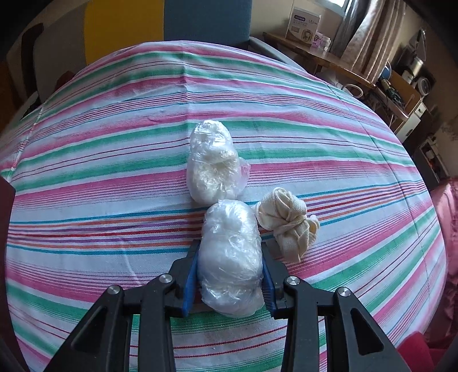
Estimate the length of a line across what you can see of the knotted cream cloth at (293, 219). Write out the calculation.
Physical size ≈ 3.0 cm
Edge pixels: (273, 235), (307, 210)
Apparent size = √((307 - 273)² + (235 - 210)²) = 42 px
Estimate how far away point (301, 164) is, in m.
0.17
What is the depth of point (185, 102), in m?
0.20
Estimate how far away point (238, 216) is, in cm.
10.2
